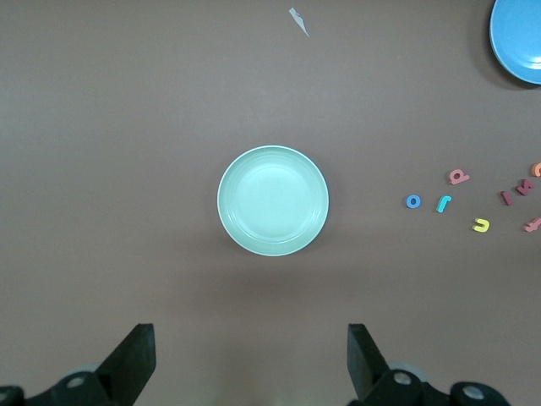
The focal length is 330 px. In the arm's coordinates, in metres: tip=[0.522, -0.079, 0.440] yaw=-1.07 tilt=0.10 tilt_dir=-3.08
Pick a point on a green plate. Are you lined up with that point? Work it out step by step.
Green plate: at (273, 194)
Where the gripper would land: (277, 197)
Gap right in the image ≈ -0.008 m
Gap up in the image ≈ 0.006 m
Image right, in the arm's axes = (cos(yaw), sin(yaw)) = (cos(-1.07), sin(-1.07)) = (0.480, -0.877)
Image up, in the arm's axes = (-sin(yaw), cos(yaw)) = (0.877, 0.480)
Move = gap right × image right + gap up × image up = -0.008 × (0.480, -0.877) + 0.006 × (0.877, 0.480) = (0.001, 0.010) m
New position = tip + move = (0.522, -0.079) + (0.001, 0.010) = (0.523, -0.069) m
Length of the move = √(0.001² + 0.010²) = 0.010 m
Lined up (within 0.02 m)? 0.010 < 0.02, so yes
